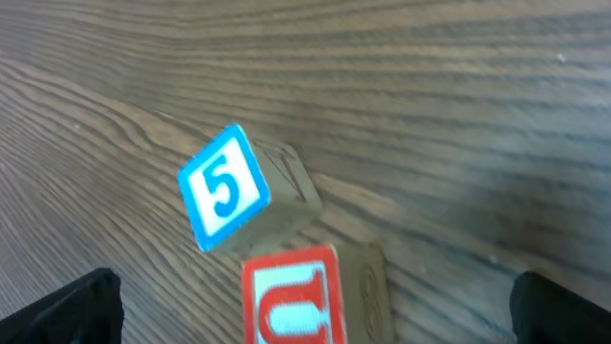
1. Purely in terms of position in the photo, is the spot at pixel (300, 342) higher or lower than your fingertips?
lower
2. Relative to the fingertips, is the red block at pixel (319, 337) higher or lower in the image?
lower
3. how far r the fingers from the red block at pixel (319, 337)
0.4in
